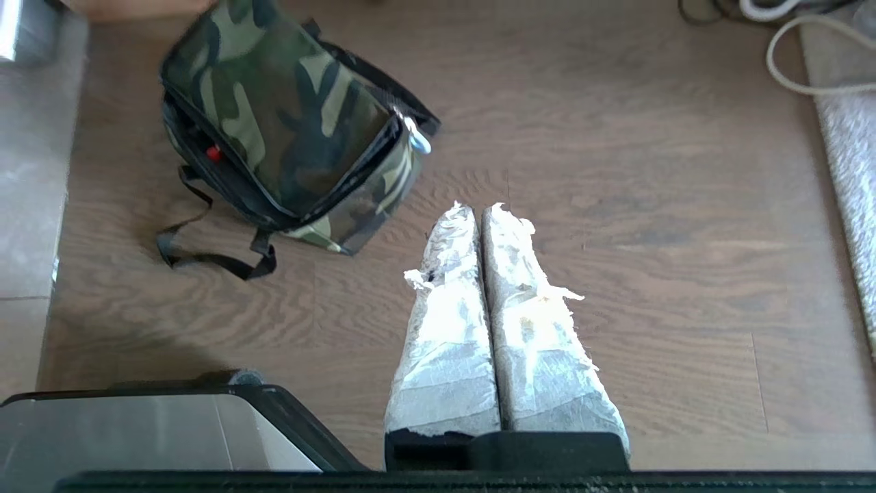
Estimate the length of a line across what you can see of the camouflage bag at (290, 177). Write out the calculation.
Actual span ≈ 32.6 cm
Opposite edges: (165, 89), (371, 235)
Span in the image = sqrt((371 - 165)^2 + (235 - 89)^2) = 252 px
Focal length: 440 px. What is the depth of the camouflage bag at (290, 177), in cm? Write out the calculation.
Distance = focal length * actual span / span in the image = 440 * 32.6 / 252 = 56.9 cm
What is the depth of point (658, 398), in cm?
59.2
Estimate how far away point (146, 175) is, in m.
0.73
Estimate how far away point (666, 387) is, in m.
0.59
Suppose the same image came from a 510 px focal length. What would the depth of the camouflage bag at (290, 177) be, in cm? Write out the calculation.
Distance = focal length * actual span / span in the image = 510 * 32.6 / 252 = 66.0 cm
